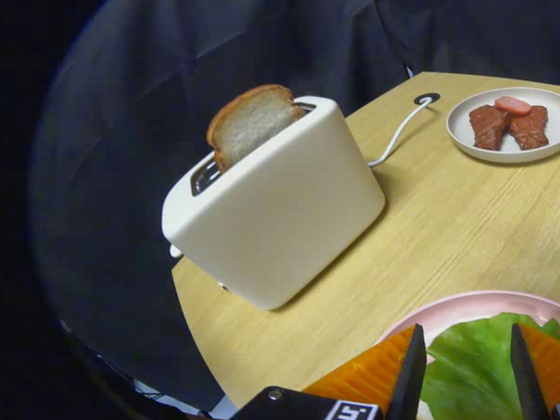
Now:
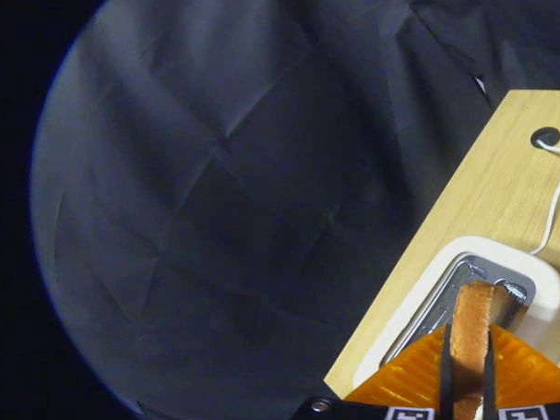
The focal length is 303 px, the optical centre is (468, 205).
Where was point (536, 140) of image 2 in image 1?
[418, 100]
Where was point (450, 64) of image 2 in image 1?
[389, 50]
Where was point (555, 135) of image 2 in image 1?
[435, 97]
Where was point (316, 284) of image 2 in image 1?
hidden
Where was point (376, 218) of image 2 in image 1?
hidden
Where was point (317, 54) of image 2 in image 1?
[289, 17]
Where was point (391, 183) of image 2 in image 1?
hidden
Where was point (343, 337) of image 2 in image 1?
hidden
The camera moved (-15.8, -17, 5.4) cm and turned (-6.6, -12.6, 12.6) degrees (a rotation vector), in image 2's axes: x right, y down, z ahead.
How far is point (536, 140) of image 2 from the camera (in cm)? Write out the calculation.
Same point in image 1: (418, 100)
Lens distortion: too large to triangulate
Depth by eye: about 51.6 cm
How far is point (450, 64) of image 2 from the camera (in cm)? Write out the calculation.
Same point in image 1: (389, 50)
Lens distortion: too large to triangulate
Depth by eye: about 78.2 cm
